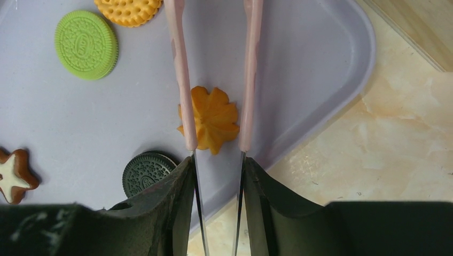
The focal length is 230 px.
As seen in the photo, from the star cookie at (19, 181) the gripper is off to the right.
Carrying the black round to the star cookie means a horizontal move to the left in the frame.
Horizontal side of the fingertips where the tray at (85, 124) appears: left
